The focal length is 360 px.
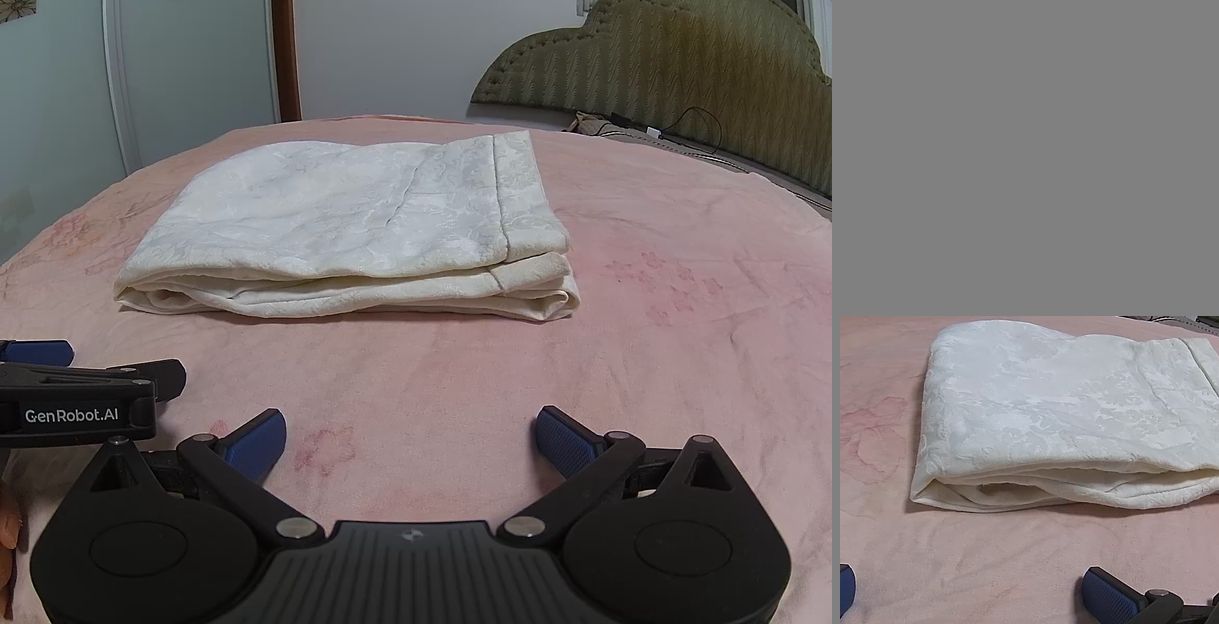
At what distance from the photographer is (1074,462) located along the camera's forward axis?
157 millimetres

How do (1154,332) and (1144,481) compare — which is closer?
(1144,481)

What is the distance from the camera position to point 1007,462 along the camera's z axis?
0.153 meters

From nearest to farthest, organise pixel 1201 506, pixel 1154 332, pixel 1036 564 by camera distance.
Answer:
pixel 1036 564, pixel 1201 506, pixel 1154 332

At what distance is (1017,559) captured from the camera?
0.495ft

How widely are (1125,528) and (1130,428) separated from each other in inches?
2.60

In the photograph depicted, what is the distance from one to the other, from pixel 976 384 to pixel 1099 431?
7.8 centimetres

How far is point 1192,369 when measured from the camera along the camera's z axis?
11.69 inches

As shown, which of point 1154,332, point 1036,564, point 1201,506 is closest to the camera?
point 1036,564

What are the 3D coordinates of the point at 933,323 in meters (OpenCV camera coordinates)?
(-0.129, -0.209, 0.459)

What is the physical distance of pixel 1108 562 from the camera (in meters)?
0.156

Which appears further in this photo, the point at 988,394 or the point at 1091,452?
the point at 988,394

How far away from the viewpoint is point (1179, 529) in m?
0.179

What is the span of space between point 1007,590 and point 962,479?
54 mm

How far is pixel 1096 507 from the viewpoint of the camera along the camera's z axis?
7.22 inches

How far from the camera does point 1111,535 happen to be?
17.0cm

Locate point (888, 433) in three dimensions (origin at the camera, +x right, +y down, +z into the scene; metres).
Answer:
(-0.090, -0.024, 0.216)

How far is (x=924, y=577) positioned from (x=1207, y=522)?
156 mm

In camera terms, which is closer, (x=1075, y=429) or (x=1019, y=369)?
(x=1075, y=429)

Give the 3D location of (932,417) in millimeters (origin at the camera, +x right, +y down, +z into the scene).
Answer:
(-49, -27, 176)

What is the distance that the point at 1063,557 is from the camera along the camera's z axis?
15.5 cm

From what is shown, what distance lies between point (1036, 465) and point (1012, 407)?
0.046 m
